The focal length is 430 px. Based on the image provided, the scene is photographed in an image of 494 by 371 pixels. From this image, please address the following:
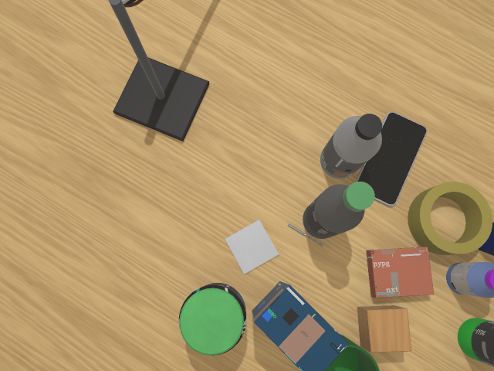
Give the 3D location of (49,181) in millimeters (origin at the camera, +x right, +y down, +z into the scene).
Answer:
(-315, -7, 690)

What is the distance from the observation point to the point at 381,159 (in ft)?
2.27

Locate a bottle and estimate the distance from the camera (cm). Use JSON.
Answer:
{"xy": [337, 209], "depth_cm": 50.3}

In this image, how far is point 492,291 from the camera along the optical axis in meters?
0.57

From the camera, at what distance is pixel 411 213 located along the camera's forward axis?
66.8cm

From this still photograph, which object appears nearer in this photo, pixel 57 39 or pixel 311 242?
pixel 311 242

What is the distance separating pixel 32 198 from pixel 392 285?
57.1 centimetres

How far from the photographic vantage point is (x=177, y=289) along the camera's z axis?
2.165ft

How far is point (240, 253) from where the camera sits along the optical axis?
2.188 ft

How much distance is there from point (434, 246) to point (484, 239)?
72 millimetres

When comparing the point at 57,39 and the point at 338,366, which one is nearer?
the point at 338,366

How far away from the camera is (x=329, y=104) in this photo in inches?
28.25

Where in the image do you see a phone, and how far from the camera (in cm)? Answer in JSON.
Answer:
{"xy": [393, 158], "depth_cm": 69.3}

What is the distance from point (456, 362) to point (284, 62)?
53.8cm

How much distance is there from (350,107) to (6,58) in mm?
582

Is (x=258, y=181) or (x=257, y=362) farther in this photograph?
(x=258, y=181)

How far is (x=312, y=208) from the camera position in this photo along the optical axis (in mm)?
589

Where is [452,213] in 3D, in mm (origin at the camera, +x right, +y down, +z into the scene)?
(325, 45, 685)

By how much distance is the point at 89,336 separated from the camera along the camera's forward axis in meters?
0.65
